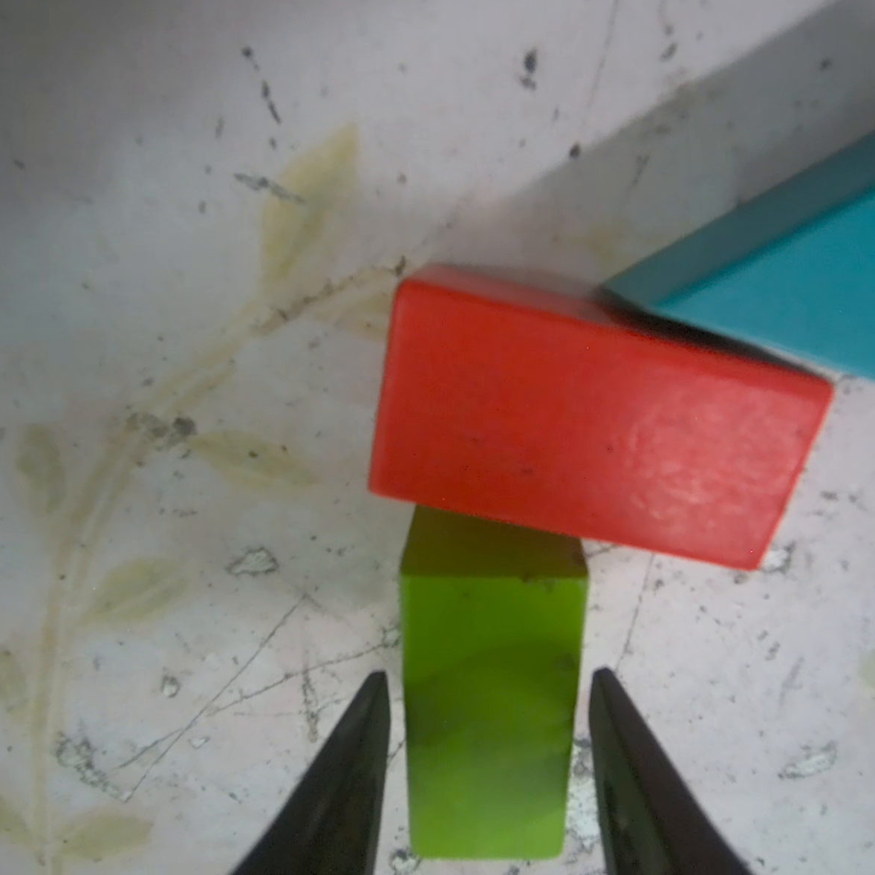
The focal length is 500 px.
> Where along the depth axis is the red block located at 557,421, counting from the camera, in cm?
6.7 centimetres
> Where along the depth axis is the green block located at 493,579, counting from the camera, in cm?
7.6 centimetres
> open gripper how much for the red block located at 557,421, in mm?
29 millimetres
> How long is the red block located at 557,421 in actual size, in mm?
58 millimetres
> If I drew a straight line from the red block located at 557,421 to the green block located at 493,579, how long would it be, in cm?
2.6 centimetres
